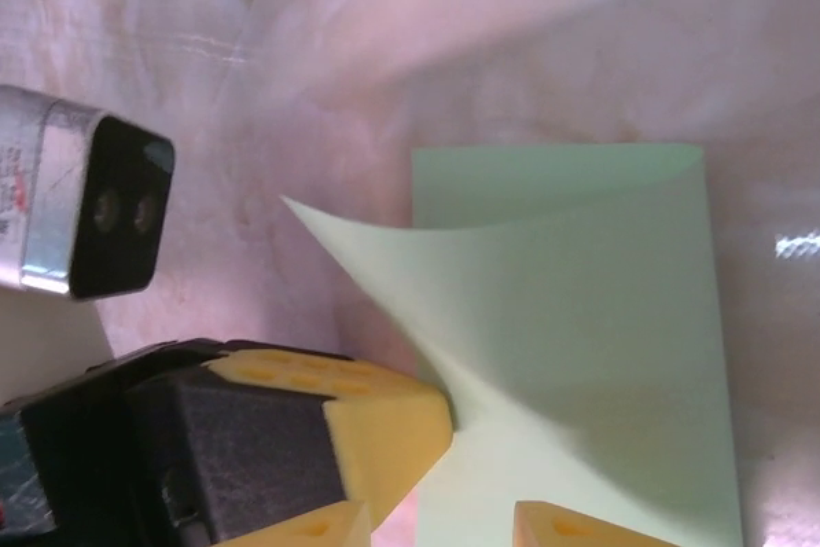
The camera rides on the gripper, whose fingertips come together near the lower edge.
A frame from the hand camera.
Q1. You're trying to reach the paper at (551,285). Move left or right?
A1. right

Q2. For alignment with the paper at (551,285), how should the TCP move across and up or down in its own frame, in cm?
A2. 2.4 to the right; 2.8 up

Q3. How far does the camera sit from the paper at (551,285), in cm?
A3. 11.8

